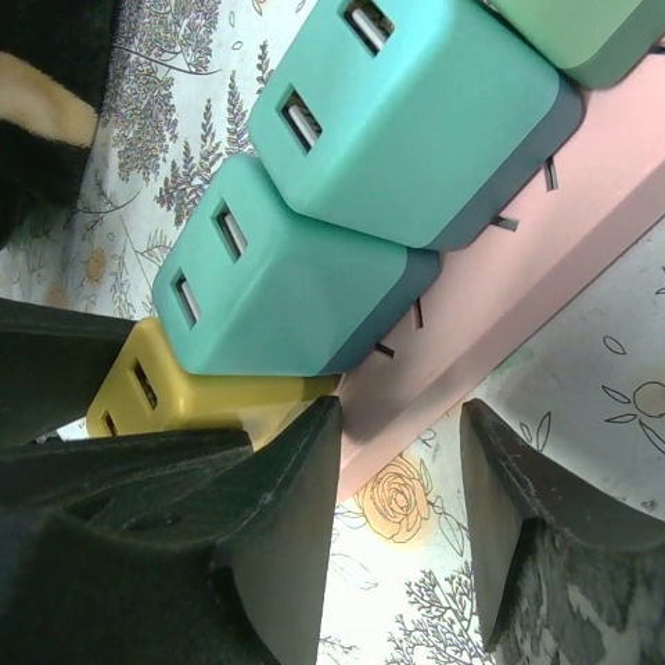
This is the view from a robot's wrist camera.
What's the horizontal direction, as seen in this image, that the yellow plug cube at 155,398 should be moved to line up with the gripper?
Right.

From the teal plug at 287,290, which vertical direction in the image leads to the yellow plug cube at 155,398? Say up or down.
Down.

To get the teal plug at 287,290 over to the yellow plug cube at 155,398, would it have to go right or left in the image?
Left.

